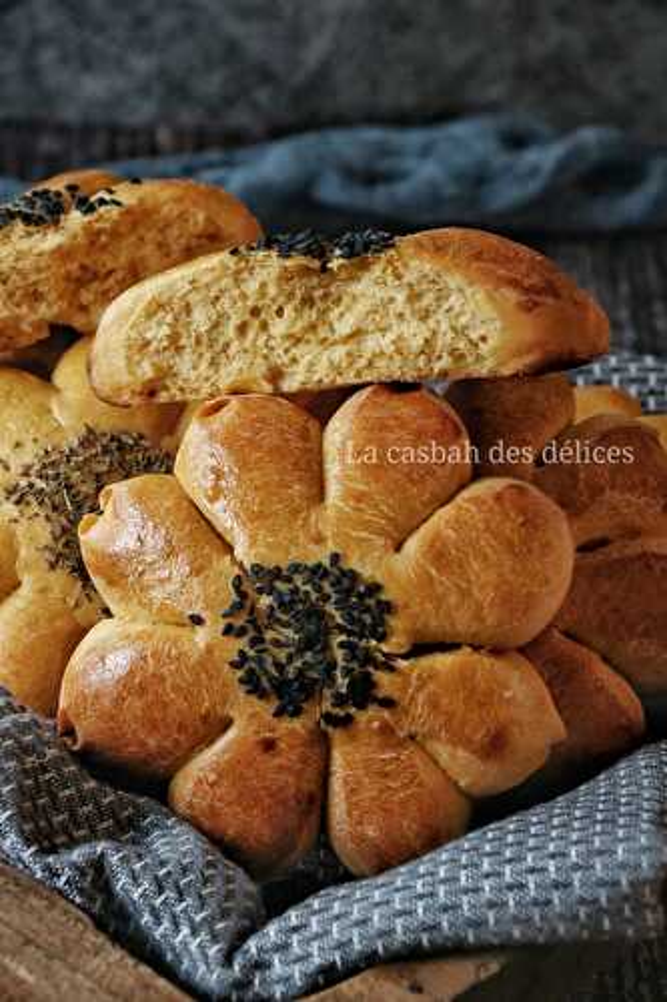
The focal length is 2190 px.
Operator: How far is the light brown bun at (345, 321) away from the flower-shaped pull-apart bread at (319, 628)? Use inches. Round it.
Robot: 3
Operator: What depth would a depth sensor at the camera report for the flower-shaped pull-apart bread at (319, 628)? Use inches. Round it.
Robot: 20
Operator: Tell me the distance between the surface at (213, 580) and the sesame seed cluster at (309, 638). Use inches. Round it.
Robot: 1
